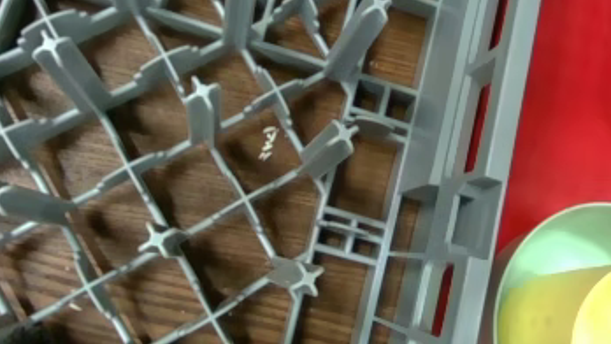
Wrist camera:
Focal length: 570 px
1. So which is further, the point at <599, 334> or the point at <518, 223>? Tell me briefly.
The point at <518, 223> is farther.
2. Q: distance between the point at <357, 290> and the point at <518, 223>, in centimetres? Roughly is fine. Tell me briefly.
roughly 10 centimetres
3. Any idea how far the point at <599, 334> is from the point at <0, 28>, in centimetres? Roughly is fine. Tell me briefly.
About 29 centimetres apart.
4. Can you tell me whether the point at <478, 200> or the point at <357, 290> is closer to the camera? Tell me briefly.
Looks like the point at <478, 200>.
